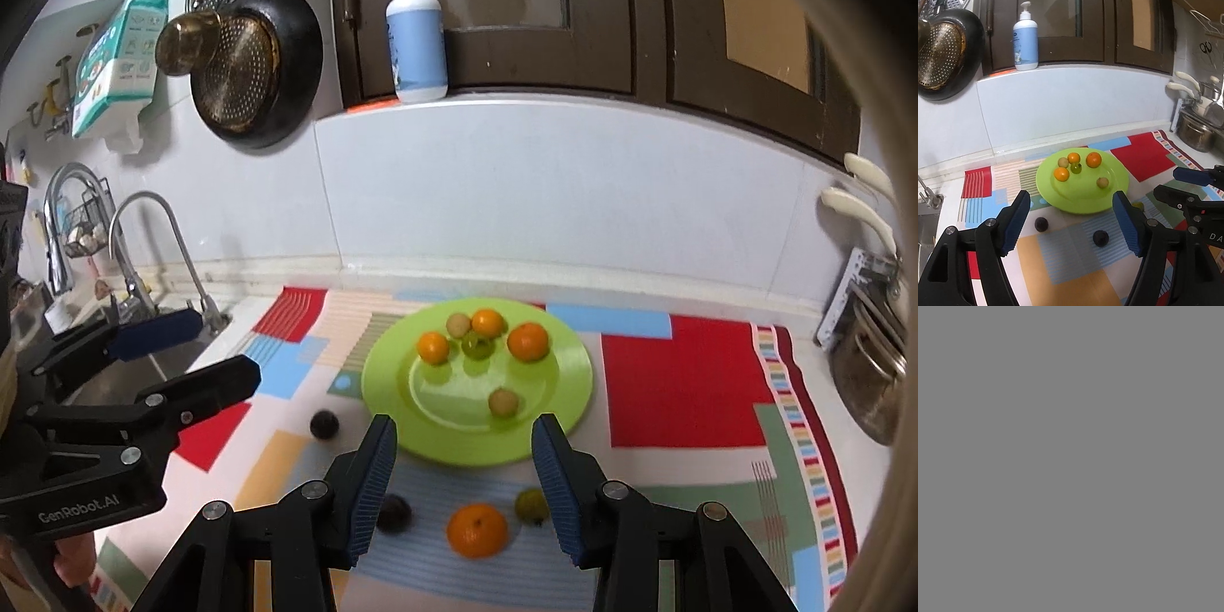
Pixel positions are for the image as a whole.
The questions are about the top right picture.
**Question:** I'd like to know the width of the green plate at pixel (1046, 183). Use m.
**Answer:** 0.215 metres.

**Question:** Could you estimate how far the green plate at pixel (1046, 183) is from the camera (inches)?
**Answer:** 12.9 inches.

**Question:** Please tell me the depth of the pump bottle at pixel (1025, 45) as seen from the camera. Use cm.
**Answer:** 26.3 centimetres.

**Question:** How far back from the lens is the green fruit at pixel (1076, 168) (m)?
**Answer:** 0.357 metres.

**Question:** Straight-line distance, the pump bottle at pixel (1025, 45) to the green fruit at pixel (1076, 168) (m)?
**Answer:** 0.318 metres.

